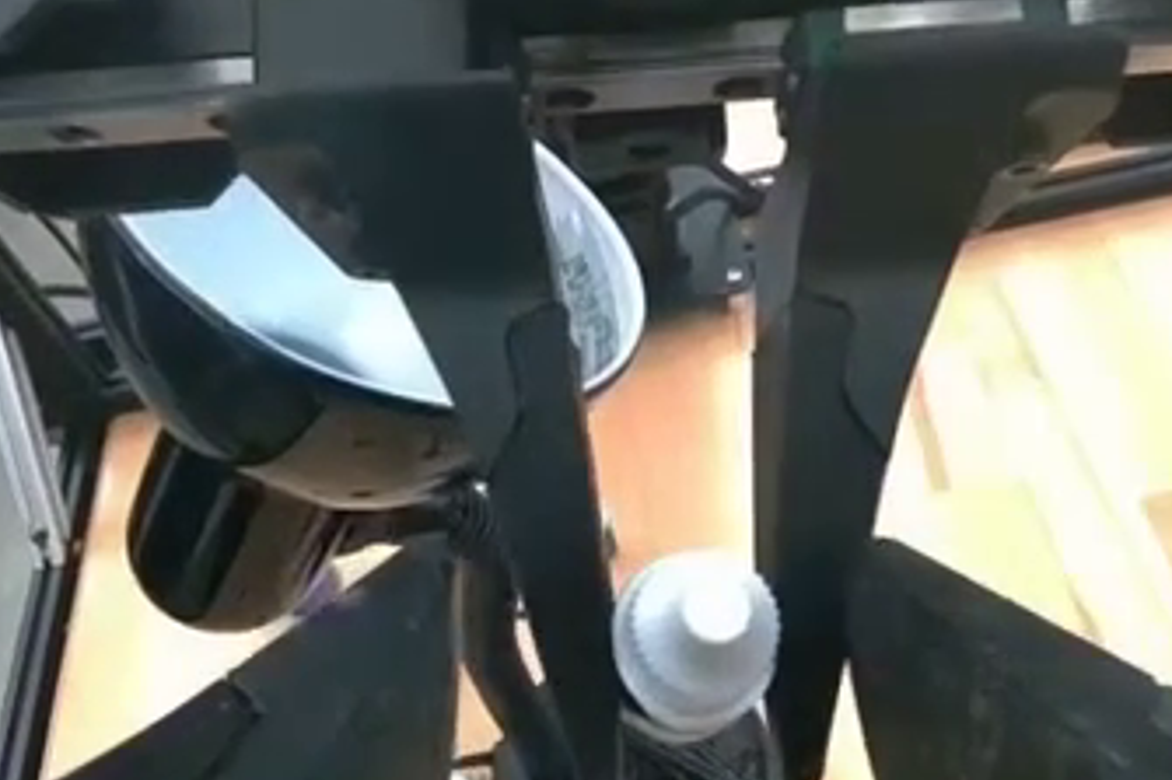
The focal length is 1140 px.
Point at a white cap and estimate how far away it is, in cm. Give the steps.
Location: (694, 613)
Opposite edges: (670, 559), (725, 725)
Size in the image = √((725 - 670)² + (725 - 559)²) = 175 px
Real size ≈ 1.9 cm
Distance = focal length · real size / size in the image = 1140 · 1.9 / 175 = 12.4 cm
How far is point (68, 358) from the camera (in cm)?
69.4
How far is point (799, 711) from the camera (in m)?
0.133
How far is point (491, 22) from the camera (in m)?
0.132
